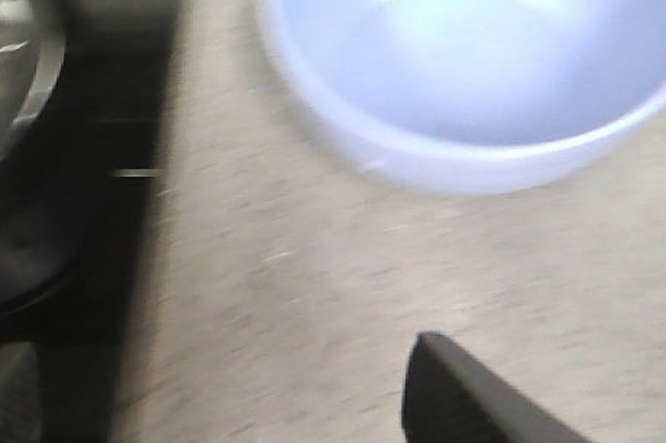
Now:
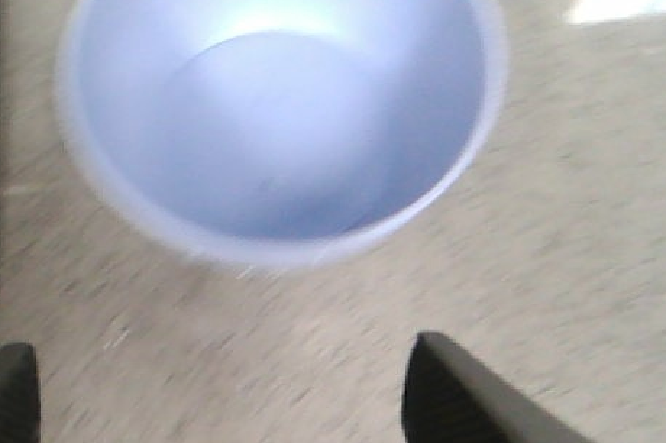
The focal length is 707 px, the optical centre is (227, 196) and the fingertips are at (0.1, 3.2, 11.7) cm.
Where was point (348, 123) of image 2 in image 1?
[536, 74]
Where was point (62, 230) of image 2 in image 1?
[238, 156]
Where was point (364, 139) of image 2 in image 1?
[552, 89]
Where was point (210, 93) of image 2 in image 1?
[395, 40]
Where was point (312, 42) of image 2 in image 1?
[500, 0]
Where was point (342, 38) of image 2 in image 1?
out of view
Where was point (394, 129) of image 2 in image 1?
[587, 77]
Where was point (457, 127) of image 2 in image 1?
[662, 63]
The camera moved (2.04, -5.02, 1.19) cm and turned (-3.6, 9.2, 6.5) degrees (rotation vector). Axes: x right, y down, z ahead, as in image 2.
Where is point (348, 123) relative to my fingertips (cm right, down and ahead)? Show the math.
Same point in image 1: (536, 74)
Lens distortion: small
Corrected for the turn = (536, 74) rotated by (3.6, -9.2, -6.5) degrees = (395, 9)
Shift in y = 9 − 123 = -114 px
Pixels from centre = 9 − 196 = -187 px
Depth = (focal length × move down − pixels from centre × move ahead) / shift = (707 × (-5.02) − (-187) × 1.19) / (-114) = (-3549.14 − (-222.53)) / (-114) = -3326.61 / (-114) = 29.2 cm
Right of the camera = (x − centre x) × depth / focal length = (348 − 227) × 29.2 / 707 = 5.0 cm
Down from the camera = (y − centre y) × depth / focal length = (123 − 196) × 29.2 / 707 = -3.0 cm
From the fingertips = (right, down, depth) − fingertips = (5.0, -3.0, 29.2) − (0.1, 3.2, 11.7) = (4.9, -6.2, 17.5) cm
Between the fingers? no
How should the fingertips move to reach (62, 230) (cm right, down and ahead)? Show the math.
Same point in image 1: (238, 156)
Lens distortion: small
Corrected for the turn = (238, 156) rotated by (3.6, -9.2, -6.5) degrees = (116, 116)
Shift in y = 116 − 230 = -114 px
Pixels from centre = 116 − 196 = -80 px
Depth = (focal length × move down − pixels from centre × move ahead) / shift = (707 × (-5.02) − (-80) × 1.19) / (-114) = (-3549.14 − (-95.2)) / (-114) = -3453.94 / (-114) = 30.3 cm
Right of the camera = (x − centre x) × depth / focal length = (62 − 227) × 30.3 / 707 = -7.1 cm
Down from the camera = (y − centre y) × depth / focal length = (230 − 196) × 30.3 / 707 = 1.5 cm
From the fingertips = (right, down, depth) − fingertips = (-7.1, 1.5, 30.3) − (0.1, 3.2, 11.7) = (-7.2, -1.7, 18.6) cm
Between the fingers? no
